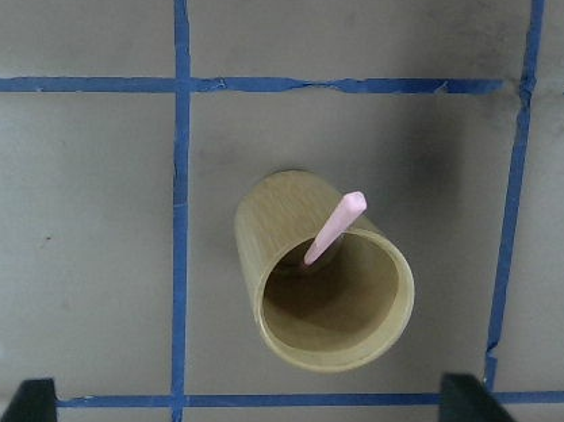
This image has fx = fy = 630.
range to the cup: 37.9 centimeters
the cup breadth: 8.0 centimeters
